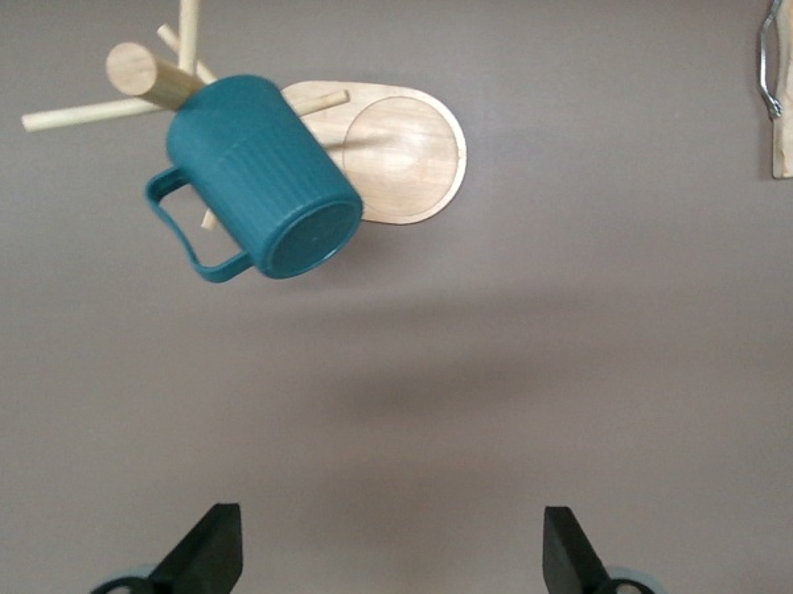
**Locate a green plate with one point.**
not visible

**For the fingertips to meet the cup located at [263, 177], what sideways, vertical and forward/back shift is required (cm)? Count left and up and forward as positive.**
[7.9, 13.1, 12.6]

